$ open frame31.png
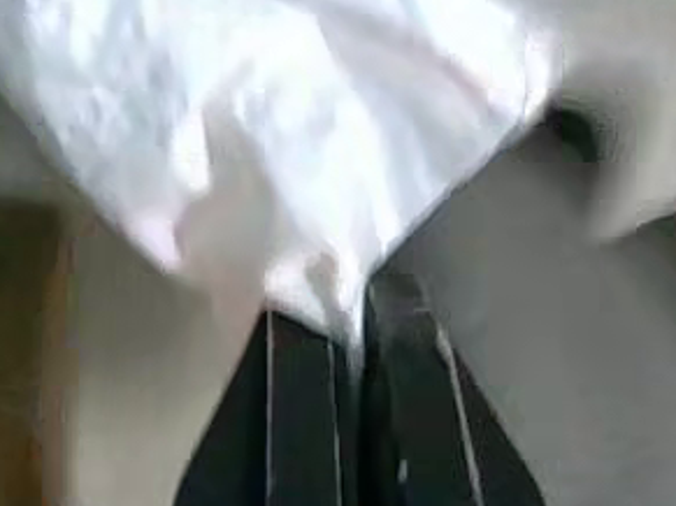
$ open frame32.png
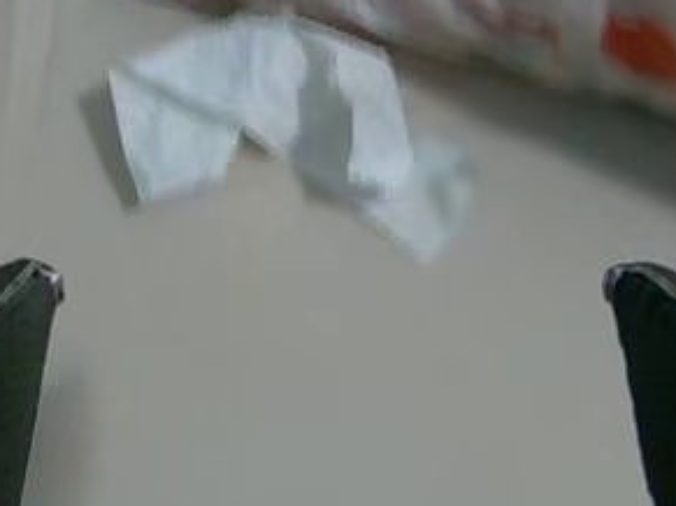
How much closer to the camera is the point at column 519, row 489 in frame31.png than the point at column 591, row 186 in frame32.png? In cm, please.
27.2 centimeters.
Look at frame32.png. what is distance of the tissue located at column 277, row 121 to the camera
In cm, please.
Around 34.7 centimeters.
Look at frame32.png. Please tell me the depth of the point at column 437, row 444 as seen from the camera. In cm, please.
Around 31.3 centimeters.
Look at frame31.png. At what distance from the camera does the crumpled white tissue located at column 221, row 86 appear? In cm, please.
Around 9.7 centimeters.
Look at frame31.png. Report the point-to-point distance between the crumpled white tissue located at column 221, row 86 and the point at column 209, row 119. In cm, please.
Around 0.4 centimeters.
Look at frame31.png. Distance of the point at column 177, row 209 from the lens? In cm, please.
Around 9.6 centimeters.
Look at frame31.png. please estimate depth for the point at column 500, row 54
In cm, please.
Around 10.6 centimeters.
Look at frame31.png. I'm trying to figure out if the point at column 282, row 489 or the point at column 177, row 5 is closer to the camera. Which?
The point at column 282, row 489.
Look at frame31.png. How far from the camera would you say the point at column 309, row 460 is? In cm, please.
Around 7.5 centimeters.
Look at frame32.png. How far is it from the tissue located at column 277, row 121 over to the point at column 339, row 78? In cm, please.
Around 2.8 centimeters.
